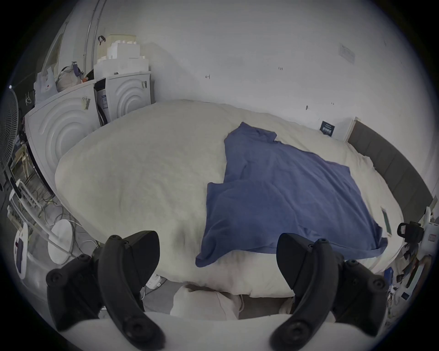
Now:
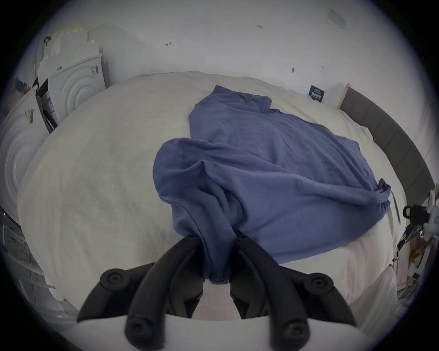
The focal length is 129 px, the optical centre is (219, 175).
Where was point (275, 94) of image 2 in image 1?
[284, 130]
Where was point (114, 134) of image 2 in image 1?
[178, 141]
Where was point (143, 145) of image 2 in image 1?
[199, 150]
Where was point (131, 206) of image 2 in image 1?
[195, 172]
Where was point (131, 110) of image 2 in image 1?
[186, 129]
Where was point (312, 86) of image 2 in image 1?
[323, 122]
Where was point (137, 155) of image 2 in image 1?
[196, 154]
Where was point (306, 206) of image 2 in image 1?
[280, 187]
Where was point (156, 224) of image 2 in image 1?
[207, 180]
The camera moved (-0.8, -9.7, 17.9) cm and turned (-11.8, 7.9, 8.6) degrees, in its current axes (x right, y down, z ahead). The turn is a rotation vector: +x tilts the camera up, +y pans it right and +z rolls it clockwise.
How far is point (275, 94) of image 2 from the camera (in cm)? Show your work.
Match in image 1: (284, 130)
Lens distortion: too large to triangulate
Depth by eye ≈ 48.7 cm
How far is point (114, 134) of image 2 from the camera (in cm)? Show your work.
Match in image 1: (178, 141)
Lens distortion: too large to triangulate
Depth by eye ≈ 20.4 cm
